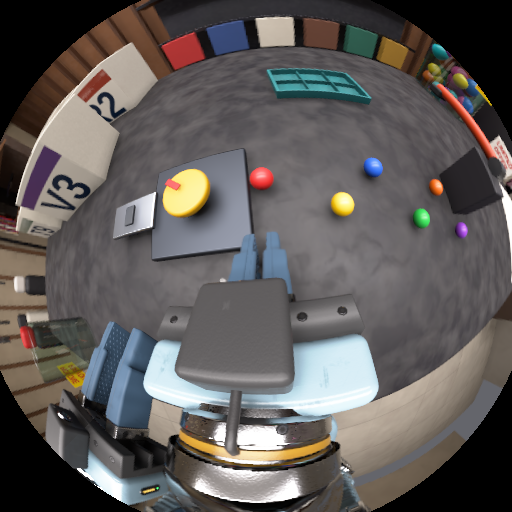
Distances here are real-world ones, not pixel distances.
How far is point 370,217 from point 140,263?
30.1cm

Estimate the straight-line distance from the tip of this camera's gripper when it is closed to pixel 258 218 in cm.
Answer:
3.8

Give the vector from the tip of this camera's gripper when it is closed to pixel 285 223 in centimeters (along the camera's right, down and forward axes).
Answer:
(2.5, -2.5, 1.7)

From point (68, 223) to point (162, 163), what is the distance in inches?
15.72

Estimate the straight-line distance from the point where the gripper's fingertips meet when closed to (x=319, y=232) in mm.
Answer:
64

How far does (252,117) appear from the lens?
0.661ft

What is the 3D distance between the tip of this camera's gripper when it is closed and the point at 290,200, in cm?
6.4

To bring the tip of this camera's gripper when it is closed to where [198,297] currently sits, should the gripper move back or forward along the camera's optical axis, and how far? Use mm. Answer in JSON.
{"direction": "back", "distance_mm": 104}

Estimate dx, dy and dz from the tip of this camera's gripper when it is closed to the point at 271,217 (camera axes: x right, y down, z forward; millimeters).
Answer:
(10, -32, 20)

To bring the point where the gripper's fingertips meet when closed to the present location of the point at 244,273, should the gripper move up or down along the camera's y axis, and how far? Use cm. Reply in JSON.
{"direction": "down", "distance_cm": 2.1}

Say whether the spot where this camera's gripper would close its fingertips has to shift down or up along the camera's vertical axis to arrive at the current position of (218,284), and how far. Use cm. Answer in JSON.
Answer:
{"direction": "down", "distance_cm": 2.0}

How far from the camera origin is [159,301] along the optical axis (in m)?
0.186

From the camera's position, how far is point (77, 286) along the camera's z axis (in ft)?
0.736

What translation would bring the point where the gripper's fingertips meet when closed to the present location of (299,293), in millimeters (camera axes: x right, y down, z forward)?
(38, 48, 7)

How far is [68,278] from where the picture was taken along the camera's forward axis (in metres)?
0.236

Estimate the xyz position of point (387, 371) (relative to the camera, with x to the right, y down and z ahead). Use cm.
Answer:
(17.0, 15.0, 13.4)

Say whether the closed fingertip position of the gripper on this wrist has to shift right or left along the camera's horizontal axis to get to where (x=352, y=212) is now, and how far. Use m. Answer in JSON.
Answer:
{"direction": "right", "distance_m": 0.103}

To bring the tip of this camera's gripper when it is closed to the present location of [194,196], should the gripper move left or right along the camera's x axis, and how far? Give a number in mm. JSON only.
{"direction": "left", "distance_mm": 66}

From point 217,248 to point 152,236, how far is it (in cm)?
9.2

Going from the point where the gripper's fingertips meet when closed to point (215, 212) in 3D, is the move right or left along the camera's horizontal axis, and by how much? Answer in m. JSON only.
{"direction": "left", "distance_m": 0.049}
